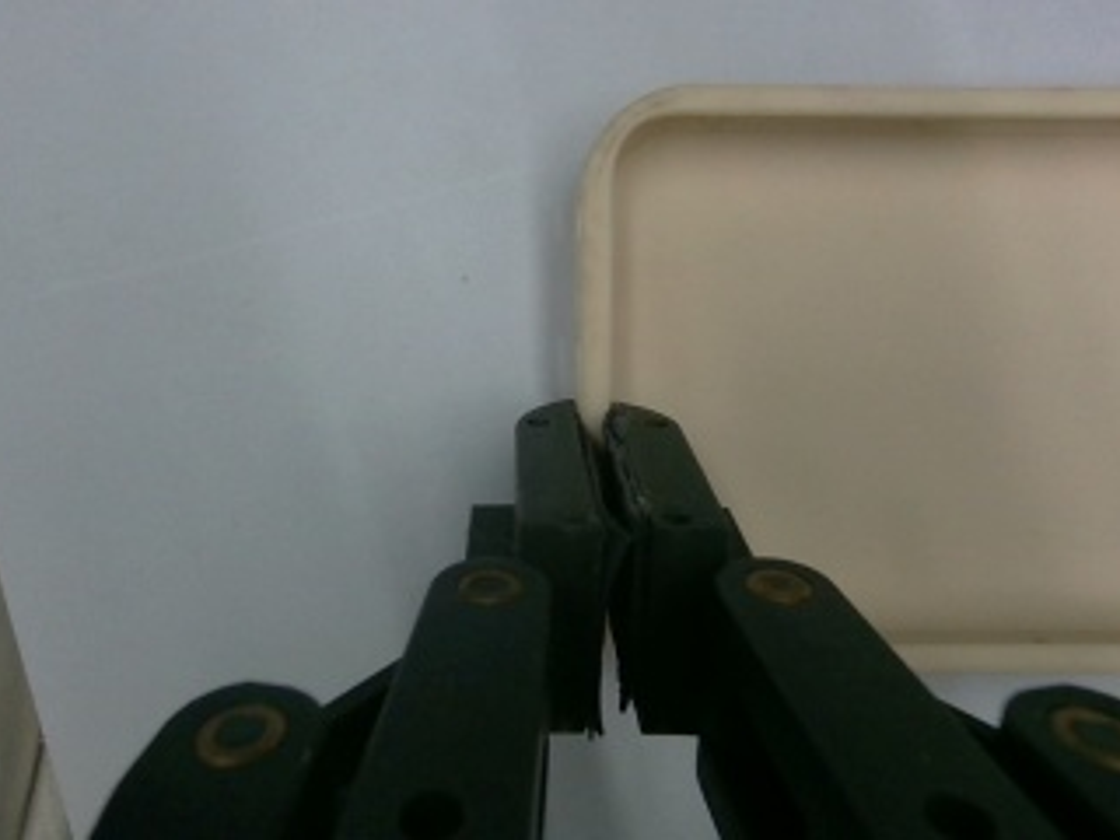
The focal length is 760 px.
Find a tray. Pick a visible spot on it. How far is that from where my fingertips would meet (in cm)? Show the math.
Where the fingertips would meet: pixel (587, 463), depth ≈ 11.2 cm
Tray: pixel (929, 285), depth ≈ 11.2 cm
Ahead = object depth − fingertip depth = 11.2 − 11.2 = 0.0 cm
Right of the fingertips ≈ 5.1 cm
Down from the fingertips ≈ -2.6 cm
Distance = √(ahead² + right² + down²) = √(0.0² + 5.1² + (-2.6)²) = 5.7 cm
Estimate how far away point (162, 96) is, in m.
0.11
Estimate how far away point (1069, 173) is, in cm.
11.1
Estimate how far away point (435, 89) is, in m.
0.11
